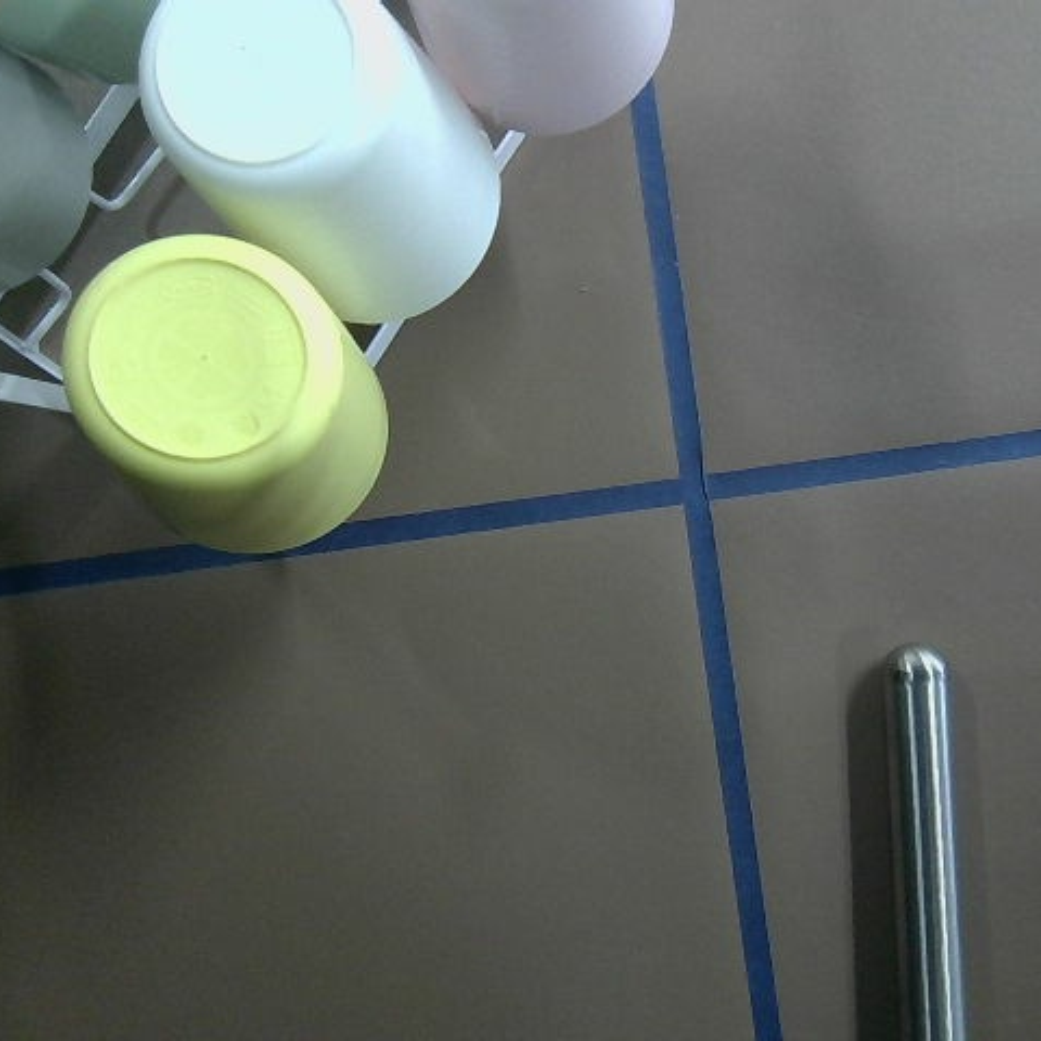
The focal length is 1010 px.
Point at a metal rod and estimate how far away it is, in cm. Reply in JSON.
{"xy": [916, 671], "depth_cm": 35.9}
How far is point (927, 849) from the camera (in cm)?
35.8
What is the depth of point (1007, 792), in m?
0.38
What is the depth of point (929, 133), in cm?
37.7
